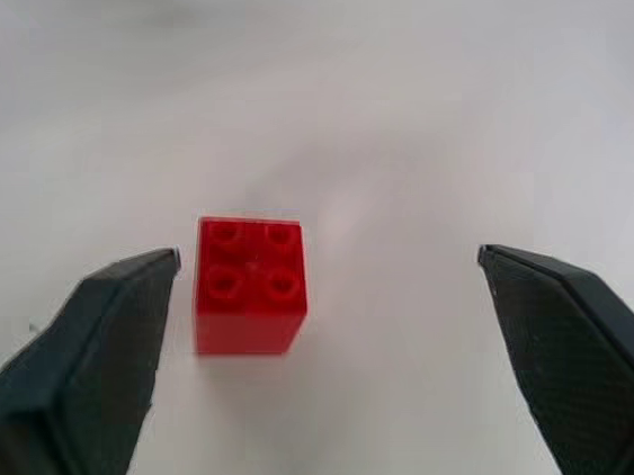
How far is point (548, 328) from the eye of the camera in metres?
0.077

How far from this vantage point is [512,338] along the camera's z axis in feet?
0.297

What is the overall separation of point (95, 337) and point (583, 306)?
7.3 centimetres

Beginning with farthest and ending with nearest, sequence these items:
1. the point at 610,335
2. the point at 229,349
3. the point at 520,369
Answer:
the point at 229,349, the point at 520,369, the point at 610,335

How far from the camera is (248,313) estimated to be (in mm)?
118

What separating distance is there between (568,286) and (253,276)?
0.077 metres

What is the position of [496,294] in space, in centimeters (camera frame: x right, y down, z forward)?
(4.0, 1.3, 9.9)

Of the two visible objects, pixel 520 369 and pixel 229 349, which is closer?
pixel 520 369

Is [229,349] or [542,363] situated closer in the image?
[542,363]

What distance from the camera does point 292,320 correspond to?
0.124 metres

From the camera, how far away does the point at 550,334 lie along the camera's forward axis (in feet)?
0.251

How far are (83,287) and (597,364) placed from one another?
8.0 cm

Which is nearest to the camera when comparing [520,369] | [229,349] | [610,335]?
[610,335]

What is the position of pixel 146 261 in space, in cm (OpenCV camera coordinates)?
(-3.3, 0.5, 8.7)

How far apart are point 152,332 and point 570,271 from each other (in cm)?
7.7

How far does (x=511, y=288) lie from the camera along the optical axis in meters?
0.091

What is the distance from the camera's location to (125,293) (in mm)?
72

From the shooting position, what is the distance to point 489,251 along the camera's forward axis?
0.101 metres

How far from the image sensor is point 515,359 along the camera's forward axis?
0.295 feet

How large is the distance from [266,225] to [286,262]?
0.044 feet

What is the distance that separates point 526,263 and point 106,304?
0.075 m

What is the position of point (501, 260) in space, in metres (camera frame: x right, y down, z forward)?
(0.039, 0.005, 0.095)
